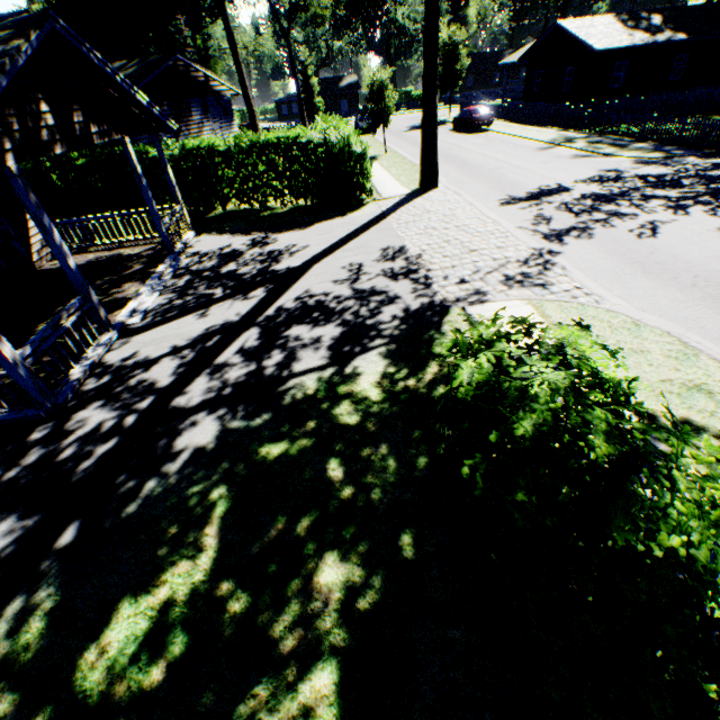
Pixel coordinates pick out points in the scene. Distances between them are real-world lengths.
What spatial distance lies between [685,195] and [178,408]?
17.0 metres

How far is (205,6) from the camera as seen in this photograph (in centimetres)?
6825

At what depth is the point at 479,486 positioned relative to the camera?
7.62ft

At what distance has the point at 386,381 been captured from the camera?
6.26 meters

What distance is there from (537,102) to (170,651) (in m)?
46.2

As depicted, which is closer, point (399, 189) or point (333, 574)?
point (333, 574)

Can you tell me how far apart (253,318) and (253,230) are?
7.28 meters

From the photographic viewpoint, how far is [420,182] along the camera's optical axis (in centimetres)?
1653

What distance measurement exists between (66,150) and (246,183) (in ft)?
27.2

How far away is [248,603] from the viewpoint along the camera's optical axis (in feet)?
12.2

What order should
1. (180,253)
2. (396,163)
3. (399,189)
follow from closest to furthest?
(180,253) < (399,189) < (396,163)

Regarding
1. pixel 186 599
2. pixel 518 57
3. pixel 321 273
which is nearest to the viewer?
pixel 186 599

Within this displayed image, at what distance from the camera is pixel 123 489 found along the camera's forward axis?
5004 millimetres

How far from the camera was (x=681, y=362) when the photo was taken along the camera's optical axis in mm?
5770

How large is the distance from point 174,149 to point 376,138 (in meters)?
22.8

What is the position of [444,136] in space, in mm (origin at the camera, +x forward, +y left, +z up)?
(30141, -7111, 18697)

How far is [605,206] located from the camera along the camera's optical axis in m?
12.4

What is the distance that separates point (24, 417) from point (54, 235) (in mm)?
3507

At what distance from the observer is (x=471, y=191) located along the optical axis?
15.5m

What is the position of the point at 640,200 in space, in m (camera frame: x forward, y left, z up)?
(12.46, -9.72, 5.51)

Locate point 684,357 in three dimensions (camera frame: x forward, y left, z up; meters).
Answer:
(5.87, -5.29, 0.05)

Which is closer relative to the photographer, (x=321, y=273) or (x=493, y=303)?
(x=493, y=303)

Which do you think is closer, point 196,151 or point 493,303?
point 493,303
